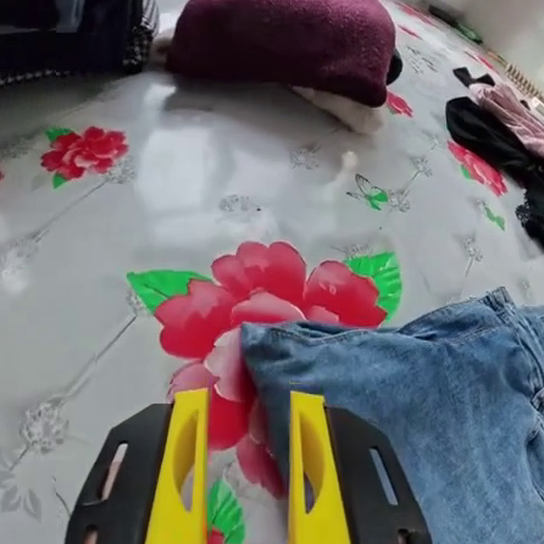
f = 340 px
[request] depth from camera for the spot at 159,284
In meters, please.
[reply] Roughly 0.238 m.
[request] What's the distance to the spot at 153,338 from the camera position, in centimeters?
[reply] Roughly 21.6 cm.
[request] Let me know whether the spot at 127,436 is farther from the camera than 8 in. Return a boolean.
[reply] False
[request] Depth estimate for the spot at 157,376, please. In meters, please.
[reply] Roughly 0.203 m.
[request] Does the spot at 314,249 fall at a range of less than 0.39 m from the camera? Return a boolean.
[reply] True
